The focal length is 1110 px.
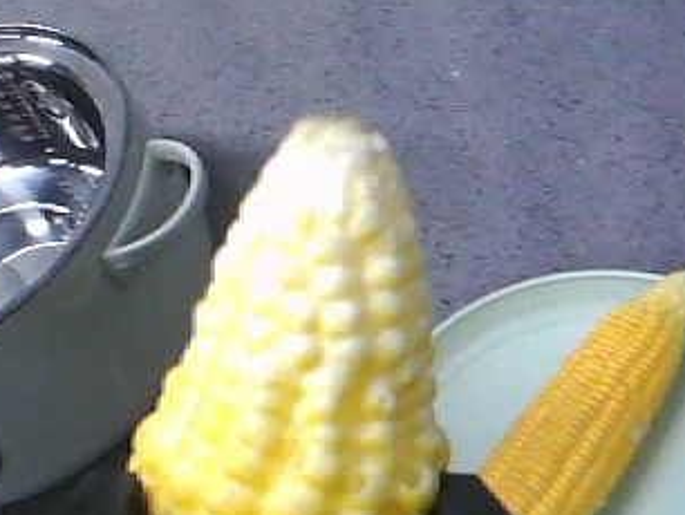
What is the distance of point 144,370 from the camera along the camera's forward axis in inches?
19.83

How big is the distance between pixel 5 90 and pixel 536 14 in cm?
32.0

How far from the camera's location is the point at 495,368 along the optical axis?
488 mm

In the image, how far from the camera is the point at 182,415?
109 mm

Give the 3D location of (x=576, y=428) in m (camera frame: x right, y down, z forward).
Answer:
(0.093, 0.068, 0.439)

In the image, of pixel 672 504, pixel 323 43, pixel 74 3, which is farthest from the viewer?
pixel 74 3

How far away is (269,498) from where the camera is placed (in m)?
0.10

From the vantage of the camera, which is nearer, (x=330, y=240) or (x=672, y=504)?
(x=330, y=240)

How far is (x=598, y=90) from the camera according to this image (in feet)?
2.07

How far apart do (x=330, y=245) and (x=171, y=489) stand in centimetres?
2.9

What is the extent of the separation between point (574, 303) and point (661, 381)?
61mm

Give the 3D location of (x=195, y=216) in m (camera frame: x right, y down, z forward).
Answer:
(-0.064, -0.018, 0.481)

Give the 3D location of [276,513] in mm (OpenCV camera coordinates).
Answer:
(-6, 24, 100)

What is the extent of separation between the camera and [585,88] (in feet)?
2.09

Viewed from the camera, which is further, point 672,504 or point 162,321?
point 162,321

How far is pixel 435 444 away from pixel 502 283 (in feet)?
1.48

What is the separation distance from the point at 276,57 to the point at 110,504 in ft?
2.12

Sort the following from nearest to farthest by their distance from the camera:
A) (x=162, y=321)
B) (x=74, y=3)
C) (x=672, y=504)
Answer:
(x=672, y=504)
(x=162, y=321)
(x=74, y=3)

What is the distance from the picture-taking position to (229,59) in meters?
0.74

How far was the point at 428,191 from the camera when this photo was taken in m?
0.62

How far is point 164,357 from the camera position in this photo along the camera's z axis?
1.690ft

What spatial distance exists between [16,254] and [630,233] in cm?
33.7
